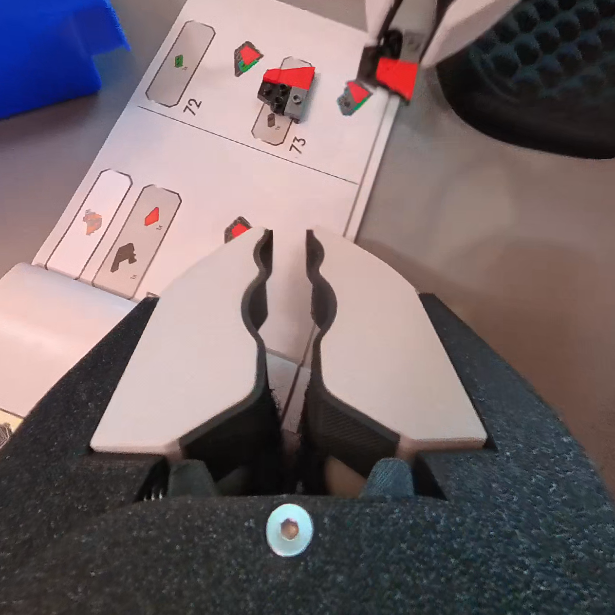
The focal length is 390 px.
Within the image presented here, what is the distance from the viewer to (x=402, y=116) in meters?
0.198

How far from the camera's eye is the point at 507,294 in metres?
0.189

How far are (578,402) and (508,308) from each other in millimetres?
48

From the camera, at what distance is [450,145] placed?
0.198 meters

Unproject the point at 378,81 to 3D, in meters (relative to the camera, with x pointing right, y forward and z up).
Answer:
(0.030, 0.158, 0.098)

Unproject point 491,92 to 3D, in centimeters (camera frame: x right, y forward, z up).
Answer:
(9.2, 18.8, 11.0)

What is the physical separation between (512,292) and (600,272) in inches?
1.89

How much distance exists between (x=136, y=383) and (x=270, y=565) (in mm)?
40

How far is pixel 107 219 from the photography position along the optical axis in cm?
16.8

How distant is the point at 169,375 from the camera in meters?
0.077

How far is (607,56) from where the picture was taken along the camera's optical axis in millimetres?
198

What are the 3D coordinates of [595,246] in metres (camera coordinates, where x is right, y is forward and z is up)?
(0.142, 0.199, 0.033)

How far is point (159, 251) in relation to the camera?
16.9 centimetres

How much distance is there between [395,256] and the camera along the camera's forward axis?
0.184 m

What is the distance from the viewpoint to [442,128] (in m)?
0.200
